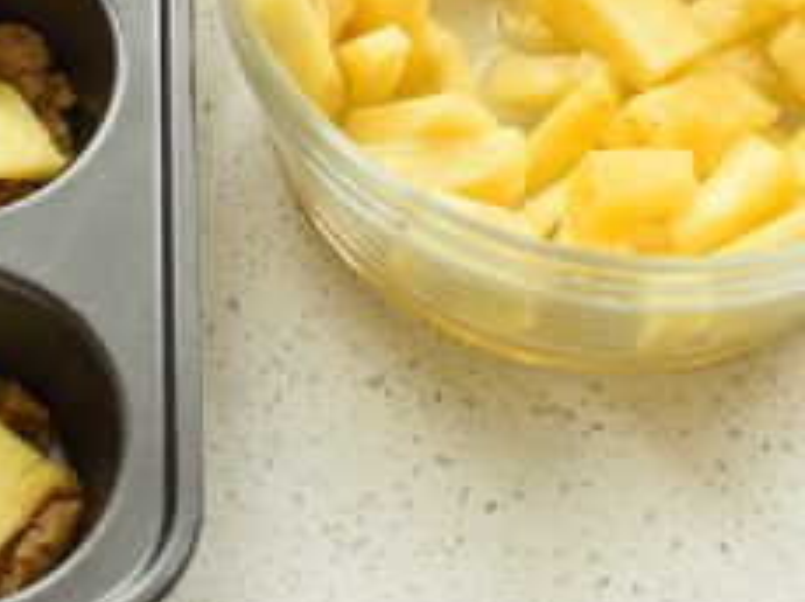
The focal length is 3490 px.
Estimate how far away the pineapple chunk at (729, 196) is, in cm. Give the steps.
Opposite edges: (670, 246), (796, 158)
True span ≈ 3.0 cm
Span in pixels = √((796 − 670)² + (246 − 158)²) = 154 px
Distance from the camera = focal length × true span / span in pixels = 3490 × 3.0 / 154 = 68.0 cm
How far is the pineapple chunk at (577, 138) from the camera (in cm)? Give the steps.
Opposite edges: (616, 87), (526, 185)
True span ≈ 2.7 cm
Span in pixels = √((616 − 526)² + (185 − 87)²) = 133 px
Distance from the camera = focal length × true span / span in pixels = 3490 × 2.7 / 133 = 70.8 cm
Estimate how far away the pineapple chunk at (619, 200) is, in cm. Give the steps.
Opposite edges: (564, 194), (695, 194)
True span ≈ 2.6 cm
Span in pixels = 695 − 564 = 131 px
Distance from the camera = focal length × true span / span in pixels = 3490 × 2.6 / 131 = 69.3 cm
